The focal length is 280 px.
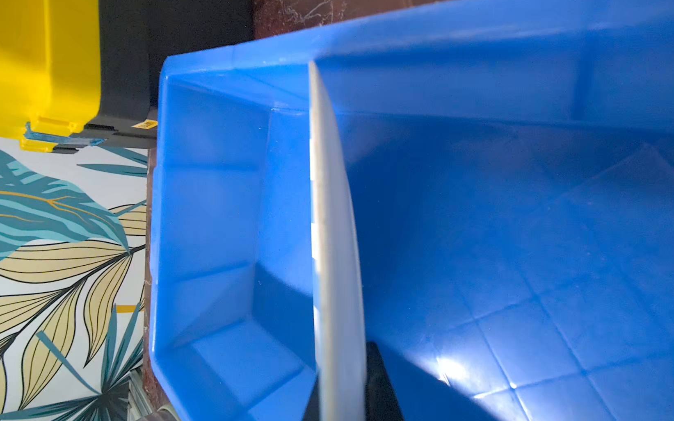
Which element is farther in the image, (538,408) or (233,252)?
(233,252)

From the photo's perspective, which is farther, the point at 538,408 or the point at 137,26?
the point at 137,26

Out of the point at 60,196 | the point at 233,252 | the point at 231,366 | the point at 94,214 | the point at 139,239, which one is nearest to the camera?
the point at 231,366

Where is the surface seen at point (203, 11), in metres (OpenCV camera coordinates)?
(-0.120, -0.169, 0.248)

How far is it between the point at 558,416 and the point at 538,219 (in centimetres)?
9.3

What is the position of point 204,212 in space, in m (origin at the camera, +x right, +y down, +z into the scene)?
(-0.116, 0.001, 0.252)

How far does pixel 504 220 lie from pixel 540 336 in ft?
0.188

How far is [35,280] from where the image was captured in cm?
52.2

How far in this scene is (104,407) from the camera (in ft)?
2.141

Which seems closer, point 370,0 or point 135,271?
point 370,0

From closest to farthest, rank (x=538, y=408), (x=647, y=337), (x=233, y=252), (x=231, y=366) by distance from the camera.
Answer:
(x=647, y=337) < (x=538, y=408) < (x=231, y=366) < (x=233, y=252)

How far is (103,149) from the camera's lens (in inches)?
21.73

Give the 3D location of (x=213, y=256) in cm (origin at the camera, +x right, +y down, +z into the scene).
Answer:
(-11.5, 3.9, 26.9)

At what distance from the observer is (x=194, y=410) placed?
217 mm

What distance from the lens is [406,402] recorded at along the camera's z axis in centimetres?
19.1

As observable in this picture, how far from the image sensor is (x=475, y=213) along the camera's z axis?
15.6cm

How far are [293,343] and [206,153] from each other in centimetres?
18.0

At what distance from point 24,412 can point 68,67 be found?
692mm

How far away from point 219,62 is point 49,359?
70.8cm

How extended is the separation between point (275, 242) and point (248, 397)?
0.397ft

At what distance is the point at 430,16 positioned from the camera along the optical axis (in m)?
0.079

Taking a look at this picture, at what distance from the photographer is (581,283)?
5.04 inches

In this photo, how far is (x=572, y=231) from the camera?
129mm
